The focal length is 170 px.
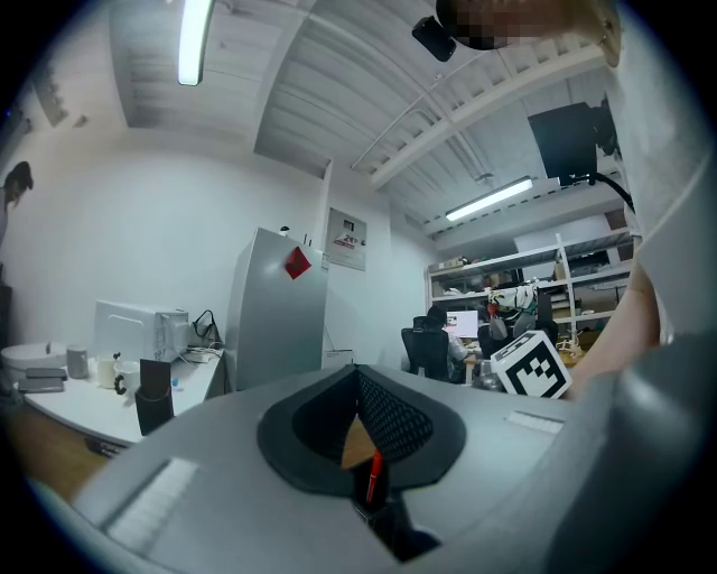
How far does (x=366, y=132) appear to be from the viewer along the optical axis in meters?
1.44

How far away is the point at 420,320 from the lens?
158.2 cm

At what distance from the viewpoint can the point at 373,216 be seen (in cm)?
198.4

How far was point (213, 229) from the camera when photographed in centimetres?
115.1

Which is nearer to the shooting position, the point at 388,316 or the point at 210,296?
the point at 210,296

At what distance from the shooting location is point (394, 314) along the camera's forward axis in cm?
223.0

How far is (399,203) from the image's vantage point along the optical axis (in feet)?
8.54

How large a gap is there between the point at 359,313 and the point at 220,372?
1225mm

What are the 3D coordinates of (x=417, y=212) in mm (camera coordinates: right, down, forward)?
(1048, -1307, 2794)

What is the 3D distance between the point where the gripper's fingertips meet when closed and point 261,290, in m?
0.85

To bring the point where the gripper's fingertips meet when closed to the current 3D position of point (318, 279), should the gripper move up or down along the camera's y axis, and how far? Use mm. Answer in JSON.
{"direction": "up", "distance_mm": 90}

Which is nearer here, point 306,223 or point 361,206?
point 306,223

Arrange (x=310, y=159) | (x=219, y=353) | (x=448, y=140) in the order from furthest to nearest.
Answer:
1. (x=310, y=159)
2. (x=448, y=140)
3. (x=219, y=353)

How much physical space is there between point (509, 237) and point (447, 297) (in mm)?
1772

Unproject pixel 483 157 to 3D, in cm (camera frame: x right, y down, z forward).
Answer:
(152.3, -156.5, 148.6)

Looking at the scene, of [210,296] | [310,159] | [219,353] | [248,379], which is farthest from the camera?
[310,159]

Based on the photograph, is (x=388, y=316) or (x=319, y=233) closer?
(x=319, y=233)

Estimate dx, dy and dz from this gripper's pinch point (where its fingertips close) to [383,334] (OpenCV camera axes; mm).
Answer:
(268, 491, 1701)

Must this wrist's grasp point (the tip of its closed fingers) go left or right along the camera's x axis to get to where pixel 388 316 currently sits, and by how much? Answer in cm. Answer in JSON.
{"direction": "right", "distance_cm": 32.8}

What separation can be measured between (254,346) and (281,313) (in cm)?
22.3

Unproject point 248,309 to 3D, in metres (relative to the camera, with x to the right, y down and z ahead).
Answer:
(-0.538, 0.120, 0.735)

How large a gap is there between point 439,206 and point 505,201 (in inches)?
45.86

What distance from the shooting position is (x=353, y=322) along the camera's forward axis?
62.66 inches

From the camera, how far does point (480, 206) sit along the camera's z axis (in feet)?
5.89

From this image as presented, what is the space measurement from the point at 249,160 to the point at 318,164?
849mm

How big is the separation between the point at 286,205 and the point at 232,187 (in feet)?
1.85

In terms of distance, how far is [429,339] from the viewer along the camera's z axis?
4.701ft
